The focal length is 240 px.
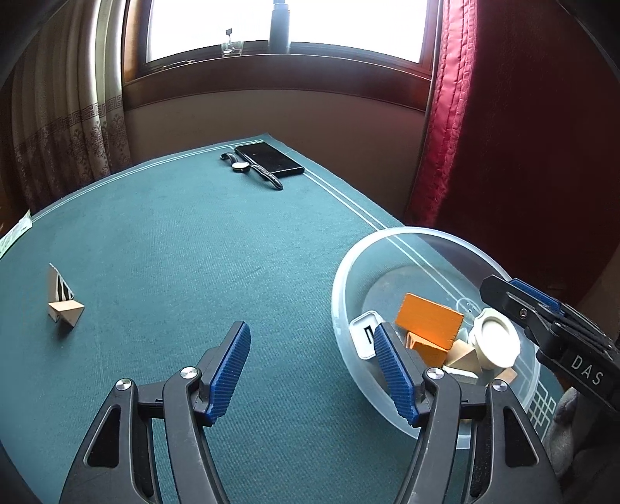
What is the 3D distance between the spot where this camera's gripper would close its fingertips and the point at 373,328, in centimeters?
4.0

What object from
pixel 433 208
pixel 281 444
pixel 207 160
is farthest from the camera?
pixel 433 208

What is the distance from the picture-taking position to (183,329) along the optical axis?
0.170 meters

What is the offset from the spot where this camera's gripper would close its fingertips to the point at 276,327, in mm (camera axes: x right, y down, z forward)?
(-26, 18, 54)

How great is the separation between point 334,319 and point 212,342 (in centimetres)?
9.6

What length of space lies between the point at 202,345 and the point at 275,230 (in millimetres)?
152

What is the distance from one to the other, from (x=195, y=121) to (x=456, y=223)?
806mm

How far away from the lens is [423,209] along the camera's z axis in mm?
563

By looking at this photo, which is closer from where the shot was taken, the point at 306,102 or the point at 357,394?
the point at 357,394

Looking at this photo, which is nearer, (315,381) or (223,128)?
(315,381)

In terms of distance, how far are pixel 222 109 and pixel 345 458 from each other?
80.2cm

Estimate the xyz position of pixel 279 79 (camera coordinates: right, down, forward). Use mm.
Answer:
(-84, -510, 521)

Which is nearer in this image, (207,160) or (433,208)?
(207,160)

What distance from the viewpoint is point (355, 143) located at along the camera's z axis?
2.118ft

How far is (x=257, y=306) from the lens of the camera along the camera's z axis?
7.75 inches

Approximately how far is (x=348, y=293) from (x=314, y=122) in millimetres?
603

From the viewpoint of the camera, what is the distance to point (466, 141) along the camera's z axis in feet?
1.219

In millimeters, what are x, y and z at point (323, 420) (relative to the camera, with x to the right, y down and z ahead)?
(9, 107, 135)

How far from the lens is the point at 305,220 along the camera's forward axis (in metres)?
0.290

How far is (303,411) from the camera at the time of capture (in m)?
0.139

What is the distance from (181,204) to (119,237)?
10.1 centimetres

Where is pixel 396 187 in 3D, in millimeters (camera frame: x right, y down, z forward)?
(289, -249, 728)

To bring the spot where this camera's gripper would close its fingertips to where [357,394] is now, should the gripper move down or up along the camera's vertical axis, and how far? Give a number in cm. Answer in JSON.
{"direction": "down", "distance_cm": 6.1}

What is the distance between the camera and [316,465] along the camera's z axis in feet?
0.365

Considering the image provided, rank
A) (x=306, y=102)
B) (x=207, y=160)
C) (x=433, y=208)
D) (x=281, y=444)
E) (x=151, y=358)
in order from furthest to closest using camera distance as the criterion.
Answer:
(x=306, y=102) > (x=433, y=208) > (x=207, y=160) > (x=151, y=358) > (x=281, y=444)

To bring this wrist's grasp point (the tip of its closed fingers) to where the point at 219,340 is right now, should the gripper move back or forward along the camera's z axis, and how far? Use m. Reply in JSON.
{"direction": "forward", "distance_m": 0.039}

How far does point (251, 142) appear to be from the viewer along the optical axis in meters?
0.485
